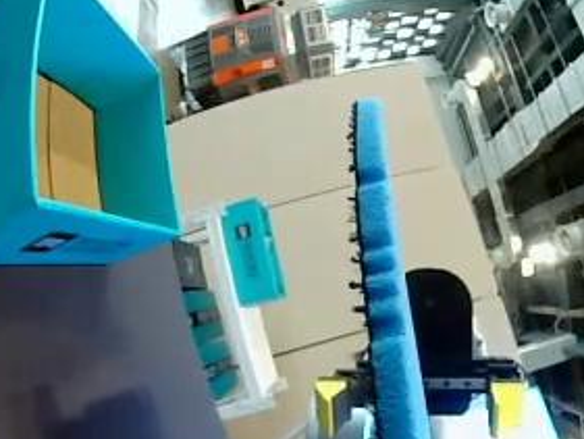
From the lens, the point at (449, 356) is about 29 cm away.
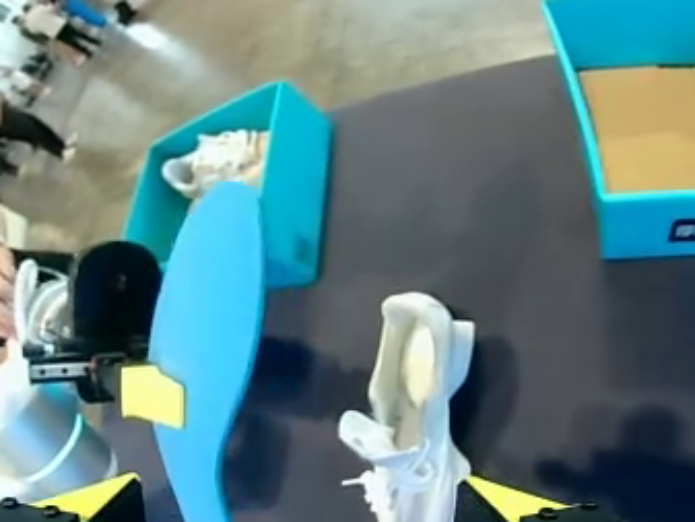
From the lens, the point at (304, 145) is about 67 cm away.
